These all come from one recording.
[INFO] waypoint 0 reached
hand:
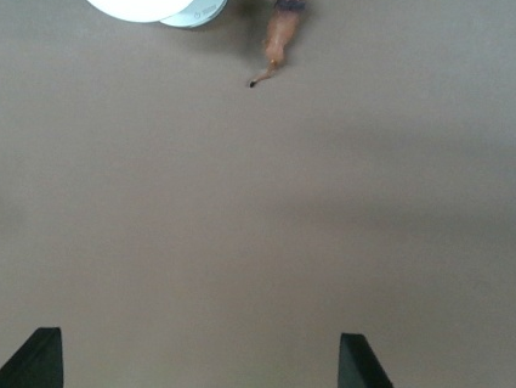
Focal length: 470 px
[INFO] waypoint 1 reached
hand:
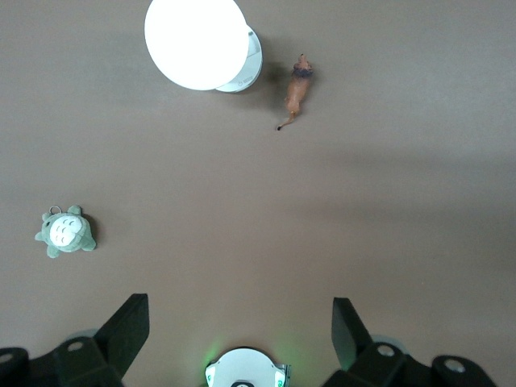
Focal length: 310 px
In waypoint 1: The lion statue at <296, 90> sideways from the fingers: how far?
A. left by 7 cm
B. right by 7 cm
B. right by 7 cm
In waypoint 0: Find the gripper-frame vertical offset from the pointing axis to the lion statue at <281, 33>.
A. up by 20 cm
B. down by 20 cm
A. up by 20 cm
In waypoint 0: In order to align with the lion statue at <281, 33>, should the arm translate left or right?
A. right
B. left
A. right
